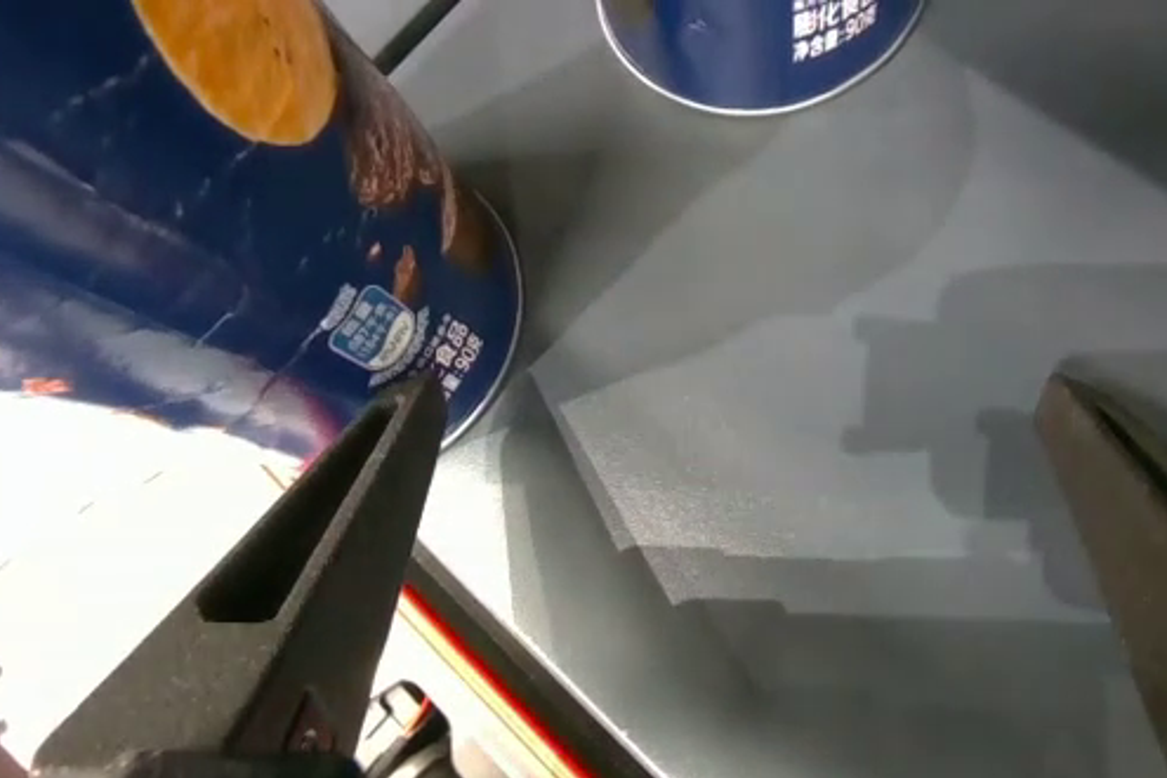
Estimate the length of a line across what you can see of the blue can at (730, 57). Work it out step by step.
Actual span ≈ 5.0 cm
Edge pixels: (621, 57), (889, 57)
Apparent span = 889 − 621 = 268 px
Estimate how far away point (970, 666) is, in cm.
12.2
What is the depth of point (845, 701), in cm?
12.4
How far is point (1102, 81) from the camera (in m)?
0.140
